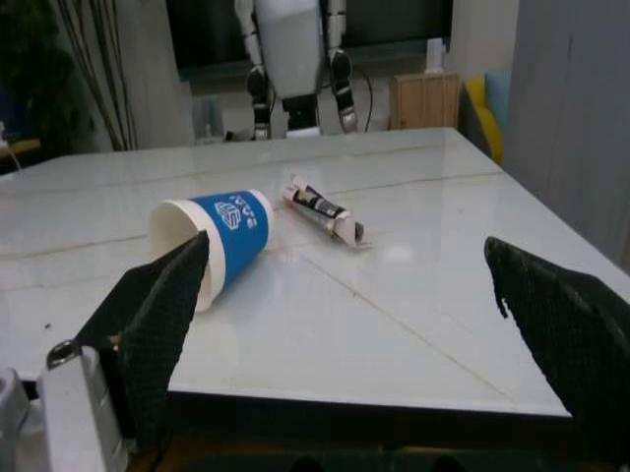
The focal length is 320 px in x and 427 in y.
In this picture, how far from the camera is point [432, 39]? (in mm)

2107

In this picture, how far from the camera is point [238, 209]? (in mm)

335

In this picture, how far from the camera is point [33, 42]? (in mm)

2229

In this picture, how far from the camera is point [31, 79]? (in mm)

2246

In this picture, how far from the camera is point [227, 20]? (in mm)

2285

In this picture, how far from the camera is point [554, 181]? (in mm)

1206

